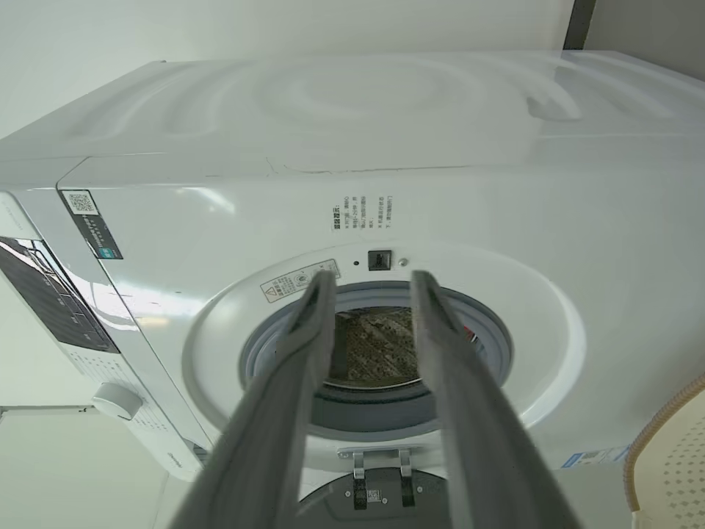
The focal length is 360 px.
Give the 3D distance separating the spot at 249,131 and the spot at 579,370. Give it in cm. Digits only.
47.0

Give the 3D distance separating the spot at 645,411 and the spot at 695,134. Give it in cm. Digits only.
43.4

Give the 3D distance separating the spot at 293,210 and the spot at 418,189. Give it in cm. Digits only.
9.8

What depth does the camera see the spot at 418,189 at in cm? Digits only.
27.3

What is the distance between the camera and the spot at 695,134 in cm? Digits only.
30.7

What's the distance to the spot at 148,254 from the camera position in cm? Digits only.
30.9

Taking the spot at 249,131 as the closer one, how much farther is the spot at 579,370 in cm? Digits only.
9.4

